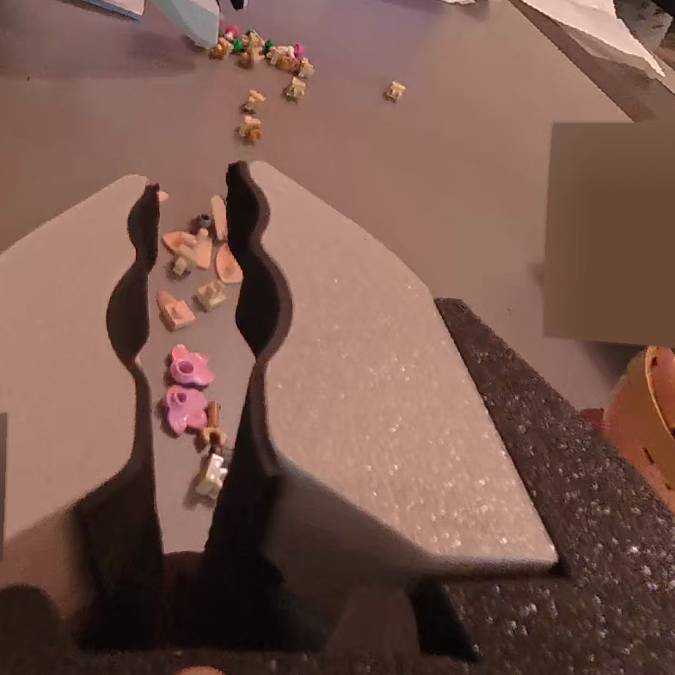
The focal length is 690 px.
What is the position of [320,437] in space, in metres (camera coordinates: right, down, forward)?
(-0.003, 0.010, 0.078)

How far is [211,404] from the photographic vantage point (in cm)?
20.6

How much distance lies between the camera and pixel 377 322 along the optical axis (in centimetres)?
9.3

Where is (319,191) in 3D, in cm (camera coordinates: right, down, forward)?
(-1.1, -6.7, 31.0)

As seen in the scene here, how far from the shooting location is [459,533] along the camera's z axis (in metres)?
0.072

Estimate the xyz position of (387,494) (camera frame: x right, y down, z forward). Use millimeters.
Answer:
(4, 15, 74)

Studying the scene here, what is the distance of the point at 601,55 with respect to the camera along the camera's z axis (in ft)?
2.239

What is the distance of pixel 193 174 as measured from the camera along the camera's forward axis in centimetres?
27.1

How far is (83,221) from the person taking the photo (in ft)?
0.334

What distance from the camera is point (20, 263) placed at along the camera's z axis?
9.2 cm

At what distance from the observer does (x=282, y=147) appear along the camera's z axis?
31.7 cm

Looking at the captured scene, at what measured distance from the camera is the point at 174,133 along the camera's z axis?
0.283 meters
